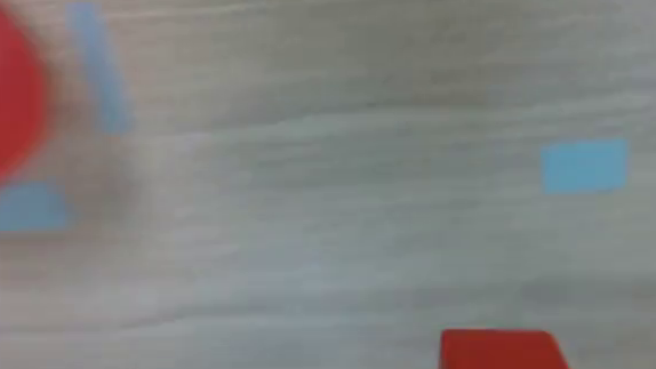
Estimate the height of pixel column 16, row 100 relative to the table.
It's 23 mm up.

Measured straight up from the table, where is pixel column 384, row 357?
Its height is 0 mm.

